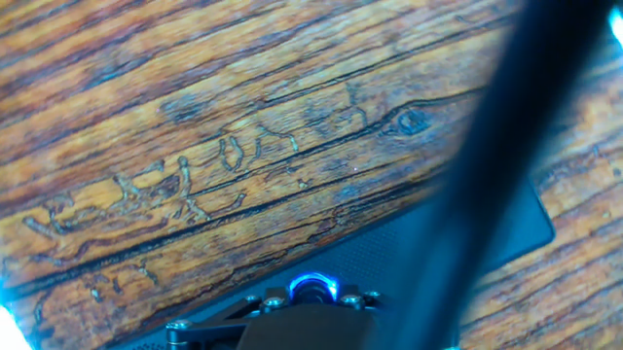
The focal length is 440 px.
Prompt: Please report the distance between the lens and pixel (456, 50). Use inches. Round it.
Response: 13 inches

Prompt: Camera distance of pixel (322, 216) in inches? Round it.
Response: 13 inches

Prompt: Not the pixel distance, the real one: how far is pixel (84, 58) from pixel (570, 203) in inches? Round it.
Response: 15 inches

